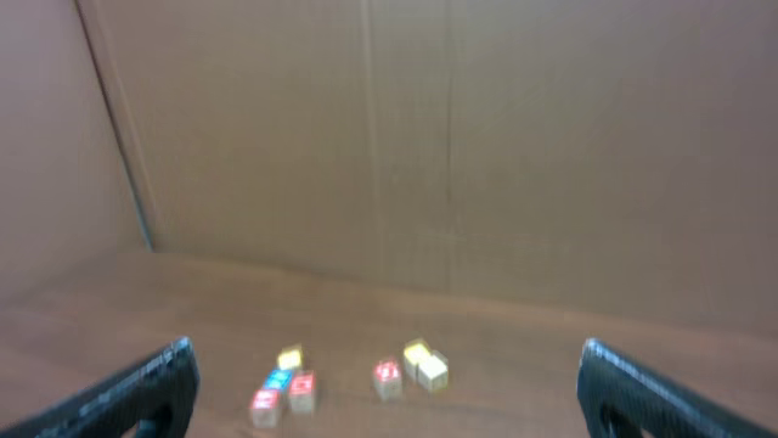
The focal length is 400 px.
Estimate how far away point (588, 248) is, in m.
0.641
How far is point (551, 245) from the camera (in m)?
0.662
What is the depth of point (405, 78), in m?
0.658
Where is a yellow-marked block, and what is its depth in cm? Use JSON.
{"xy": [417, 353], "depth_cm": 56.3}
